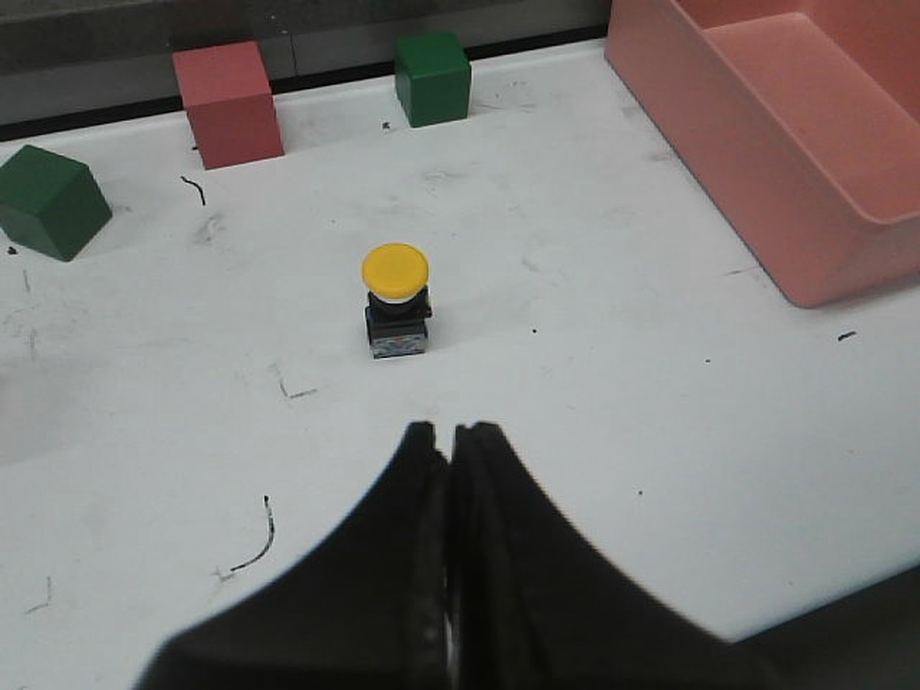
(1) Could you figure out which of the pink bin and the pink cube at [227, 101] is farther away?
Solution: the pink bin
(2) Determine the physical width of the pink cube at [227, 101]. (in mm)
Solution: 57 millimeters
